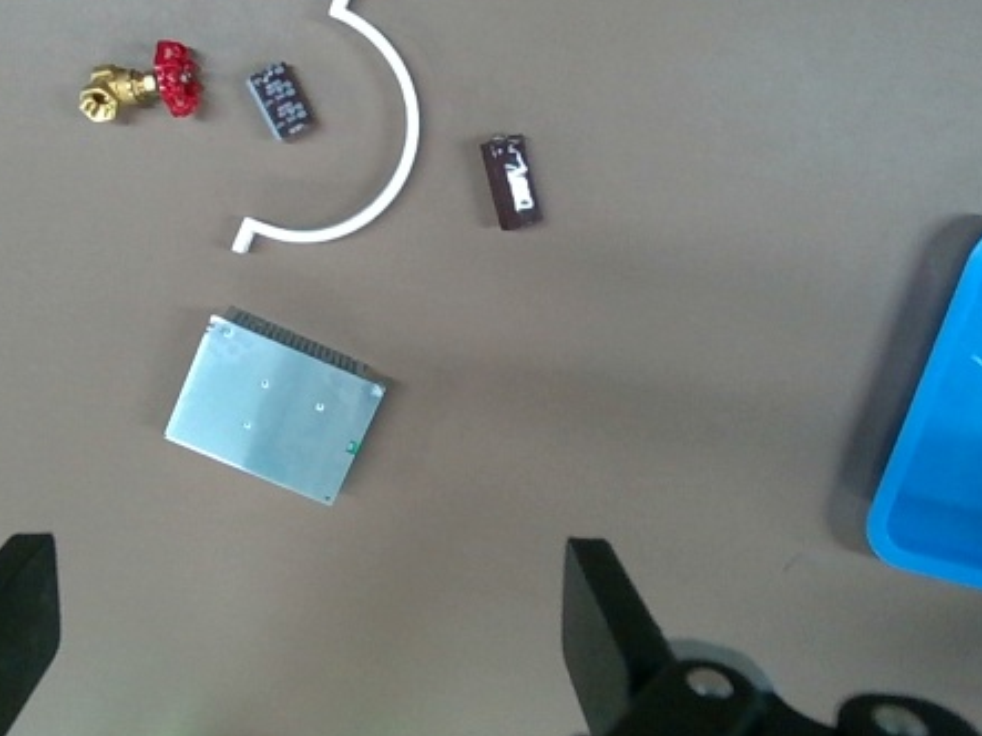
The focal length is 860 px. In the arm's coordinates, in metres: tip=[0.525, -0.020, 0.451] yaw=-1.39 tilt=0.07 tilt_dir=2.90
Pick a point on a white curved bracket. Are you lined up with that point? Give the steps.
White curved bracket: pixel (413, 123)
Going straight down, the gripper lands at: (367, 252)
Gap right in the picture ≈ 0.034 m
Gap up in the picture ≈ 0.090 m
Picture right, in the arm's axes = (cos(yaw), sin(yaw)) = (cos(-1.39), sin(-1.39)) = (0.180, -0.984)
Picture up, in the arm's axes = (-sin(yaw), cos(yaw)) = (0.984, 0.180)
Move = gap right * picture right + gap up * picture up = 0.034 * (0.180, -0.984) + 0.090 * (0.984, 0.180) = (0.095, -0.017) m
New position = tip + move = (0.525, -0.020) + (0.095, -0.017) = (0.620, -0.037) m
Distance to move = sqrt(0.095^2 + (-0.017)^2) = 0.097 m
Lined up (within 0.02 m)? 0.097 >= 0.02, so no
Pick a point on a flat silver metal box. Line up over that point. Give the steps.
Flat silver metal box: pixel (278, 409)
Going straight down, the gripper lands at: (367, 252)
Gap right in the picture ≈ -0.063 m
Gap up in the picture ≈ -0.105 m
Picture right, in the arm's axes = (cos(yaw), sin(yaw)) = (cos(-1.39), sin(-1.39)) = (0.180, -0.984)
Picture up, in the arm's axes = (-sin(yaw), cos(yaw)) = (0.984, 0.180)
Move = gap right * picture right + gap up * picture up = -0.063 * (0.180, -0.984) + (-0.105) * (0.984, 0.180) = (-0.115, 0.043) m
New position = tip + move = (0.525, -0.020) + (-0.115, 0.043) = (0.410, 0.023) m
Distance to move = sqrt((-0.115)^2 + 0.043^2) = 0.123 m
Lined up to begin with (within 0.02 m)? 0.123 >= 0.02, so no
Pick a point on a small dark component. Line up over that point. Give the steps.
Small dark component: pixel (287, 100)
Going straight down, the gripper lands at: (367, 252)
Gap right in the picture ≈ -0.051 m
Gap up in the picture ≈ 0.107 m
Picture right, in the arm's axes = (cos(yaw), sin(yaw)) = (cos(-1.39), sin(-1.39)) = (0.180, -0.984)
Picture up, in the arm's axes = (-sin(yaw), cos(yaw)) = (0.984, 0.180)
Move = gap right * picture right + gap up * picture up = -0.051 * (0.180, -0.984) + 0.107 * (0.984, 0.180) = (0.096, 0.069) m
New position = tip + move = (0.525, -0.020) + (0.096, 0.069) = (0.621, 0.049) m
Distance to move = sqrt(0.096^2 + 0.069^2) = 0.118 m
Lined up to begin with (within 0.02 m)? 0.118 >= 0.02, so no
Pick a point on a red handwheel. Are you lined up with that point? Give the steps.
Red handwheel: pixel (178, 80)
Going straight down, the gripper lands at: (367, 252)
Gap right in the picture ≈ -0.118 m
Gap up in the picture ≈ 0.120 m
Picture right, in the arm's axes = (cos(yaw), sin(yaw)) = (cos(-1.39), sin(-1.39)) = (0.180, -0.984)
Picture up, in the arm's axes = (-sin(yaw), cos(yaw)) = (0.984, 0.180)
Move = gap right * picture right + gap up * picture up = -0.118 * (0.180, -0.984) + 0.120 * (0.984, 0.180) = (0.097, 0.138) m
New position = tip + move = (0.525, -0.020) + (0.097, 0.138) = (0.622, 0.118) m
Distance to move = sqrt(0.097^2 + 0.138^2) = 0.169 m
Lined up (within 0.02 m)? 0.169 >= 0.02, so no
